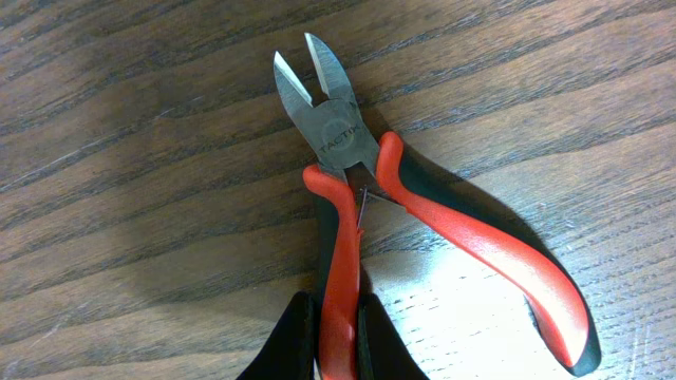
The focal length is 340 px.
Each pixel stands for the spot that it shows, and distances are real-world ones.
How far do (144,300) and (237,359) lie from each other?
1.28 inches

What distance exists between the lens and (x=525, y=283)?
0.292 ft

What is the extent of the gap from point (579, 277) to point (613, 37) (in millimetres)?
61

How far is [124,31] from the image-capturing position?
80 millimetres

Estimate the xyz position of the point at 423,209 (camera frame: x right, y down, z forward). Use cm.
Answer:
(2.1, 0.5, 8.6)

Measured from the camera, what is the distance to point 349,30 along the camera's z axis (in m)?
0.079

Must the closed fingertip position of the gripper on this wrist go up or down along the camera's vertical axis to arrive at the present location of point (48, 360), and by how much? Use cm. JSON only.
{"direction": "down", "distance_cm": 1.9}

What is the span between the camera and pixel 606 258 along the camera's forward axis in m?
0.092

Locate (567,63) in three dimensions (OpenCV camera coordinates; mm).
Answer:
(53, -30, 80)

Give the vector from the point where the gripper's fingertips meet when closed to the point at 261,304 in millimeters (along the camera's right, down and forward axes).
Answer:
(-22, -1, 3)

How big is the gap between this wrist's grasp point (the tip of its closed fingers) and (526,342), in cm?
5.6

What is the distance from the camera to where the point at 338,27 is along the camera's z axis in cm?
7.9

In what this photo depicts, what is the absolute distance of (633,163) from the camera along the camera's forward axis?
0.085m

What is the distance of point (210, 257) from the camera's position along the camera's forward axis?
0.095 m

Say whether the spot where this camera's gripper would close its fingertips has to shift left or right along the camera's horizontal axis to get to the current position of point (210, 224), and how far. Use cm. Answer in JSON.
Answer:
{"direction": "left", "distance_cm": 3.4}

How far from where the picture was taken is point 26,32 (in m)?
0.081

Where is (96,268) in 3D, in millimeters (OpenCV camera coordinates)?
(-70, 22, 97)

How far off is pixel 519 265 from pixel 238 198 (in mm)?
75

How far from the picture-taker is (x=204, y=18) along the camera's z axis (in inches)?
3.11

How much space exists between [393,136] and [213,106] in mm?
45

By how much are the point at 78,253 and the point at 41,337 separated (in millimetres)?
33

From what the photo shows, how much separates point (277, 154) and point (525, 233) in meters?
0.068
